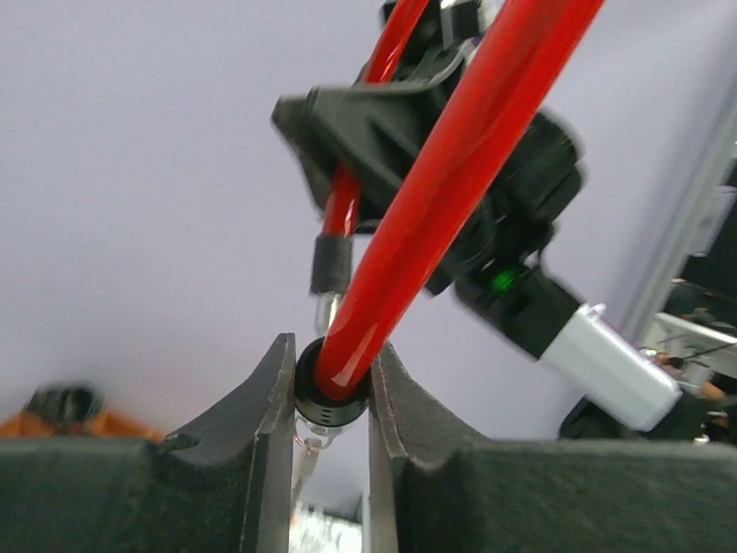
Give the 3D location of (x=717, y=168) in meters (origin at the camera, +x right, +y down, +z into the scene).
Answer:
(0.463, -0.143, 0.679)

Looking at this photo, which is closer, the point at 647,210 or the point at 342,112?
the point at 342,112

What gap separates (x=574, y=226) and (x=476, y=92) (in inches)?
26.64

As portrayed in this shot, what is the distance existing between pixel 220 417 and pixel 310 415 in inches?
1.80

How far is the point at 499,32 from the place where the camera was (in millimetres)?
81

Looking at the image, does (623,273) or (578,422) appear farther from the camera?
(623,273)

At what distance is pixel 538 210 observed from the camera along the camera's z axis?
334 mm

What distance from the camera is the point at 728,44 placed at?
65.0 cm

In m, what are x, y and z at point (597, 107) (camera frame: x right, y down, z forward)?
(0.300, -0.222, 0.667)

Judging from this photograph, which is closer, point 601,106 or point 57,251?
point 601,106

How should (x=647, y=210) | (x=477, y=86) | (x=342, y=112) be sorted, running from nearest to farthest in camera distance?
(x=477, y=86) → (x=342, y=112) → (x=647, y=210)

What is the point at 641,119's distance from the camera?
2.205ft

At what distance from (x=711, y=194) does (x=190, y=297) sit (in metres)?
0.748

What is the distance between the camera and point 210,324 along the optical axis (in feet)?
2.464

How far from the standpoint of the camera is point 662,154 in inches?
26.96

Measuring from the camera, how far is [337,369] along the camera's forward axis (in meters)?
0.118

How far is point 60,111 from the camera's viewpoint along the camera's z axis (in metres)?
0.664

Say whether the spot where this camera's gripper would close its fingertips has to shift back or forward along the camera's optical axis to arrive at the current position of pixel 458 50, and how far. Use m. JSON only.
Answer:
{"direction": "forward", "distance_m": 0.120}

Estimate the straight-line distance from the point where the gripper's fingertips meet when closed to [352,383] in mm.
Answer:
29

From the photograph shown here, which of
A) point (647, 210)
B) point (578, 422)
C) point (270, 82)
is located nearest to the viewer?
point (578, 422)

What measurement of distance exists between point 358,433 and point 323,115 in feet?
2.286

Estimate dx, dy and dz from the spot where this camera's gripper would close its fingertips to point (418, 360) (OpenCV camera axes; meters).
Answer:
(0.085, 0.108, 0.614)

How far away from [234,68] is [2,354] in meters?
0.585

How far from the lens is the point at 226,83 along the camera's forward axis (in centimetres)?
65.4

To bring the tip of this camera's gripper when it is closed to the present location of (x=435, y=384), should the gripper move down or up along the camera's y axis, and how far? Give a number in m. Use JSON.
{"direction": "down", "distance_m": 0.147}

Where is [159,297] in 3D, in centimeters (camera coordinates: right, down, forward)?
(-32.1, 3.3, 73.9)

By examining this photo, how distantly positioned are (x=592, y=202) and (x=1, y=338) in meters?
0.918
